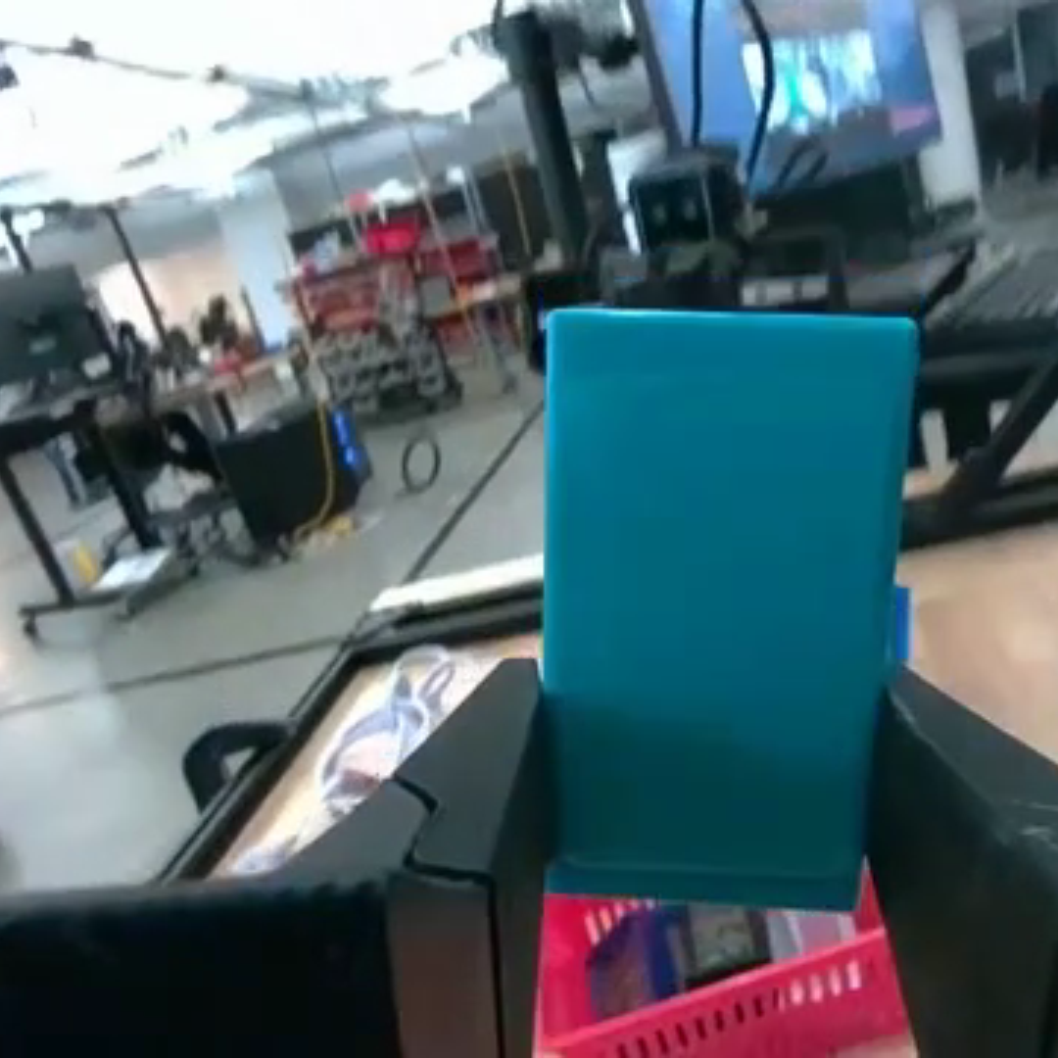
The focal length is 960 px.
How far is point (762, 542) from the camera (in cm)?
8.9
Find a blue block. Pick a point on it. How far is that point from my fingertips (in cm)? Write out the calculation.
Where the fingertips would meet: pixel (734, 704), depth ≈ 11.0 cm
Blue block: pixel (727, 415), depth ≈ 8.7 cm
Ahead = object depth - fingertip depth = 8.7 - 11.0 = -2.3 cm
Right of the fingertips ≈ -0.3 cm
Down from the fingertips ≈ -3.0 cm
Distance = sqrt(ahead^2 + right^2 + down^2) = sqrt((-2.3)^2 + (-0.3)^2 + (-3.0)^2) = 3.8 cm
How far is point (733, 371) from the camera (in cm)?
8.7
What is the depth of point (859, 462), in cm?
8.8
